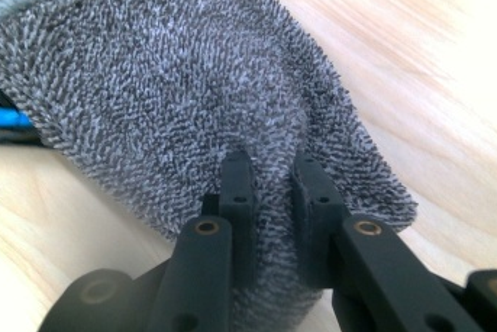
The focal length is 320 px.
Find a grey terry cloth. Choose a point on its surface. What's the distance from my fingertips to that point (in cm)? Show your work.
Where the fingertips would meet: pixel (264, 177), depth ≈ 11.2 cm
Grey terry cloth: pixel (160, 76), depth ≈ 9.9 cm
Ahead = object depth - fingertip depth = 9.9 - 11.2 = -1.3 cm
Right of the fingertips ≈ -3.4 cm
Down from the fingertips ≈ -3.3 cm
Distance = sqrt(ahead^2 + right^2 + down^2) = sqrt((-1.3)^2 + (-3.4)^2 + (-3.3)^2) = 4.9 cm
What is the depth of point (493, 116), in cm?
14.6
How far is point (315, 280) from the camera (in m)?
0.07
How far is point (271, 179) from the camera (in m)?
0.09
